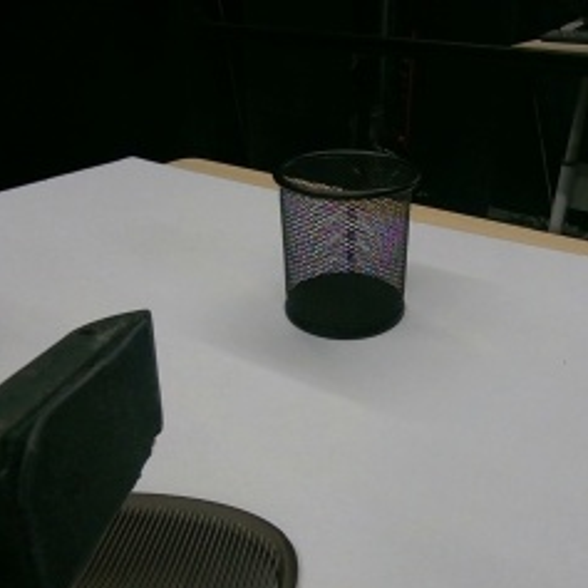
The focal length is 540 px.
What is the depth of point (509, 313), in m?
0.38
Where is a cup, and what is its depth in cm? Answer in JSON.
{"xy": [333, 174], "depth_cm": 36.0}
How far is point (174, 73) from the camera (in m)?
1.51
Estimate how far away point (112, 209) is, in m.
0.53
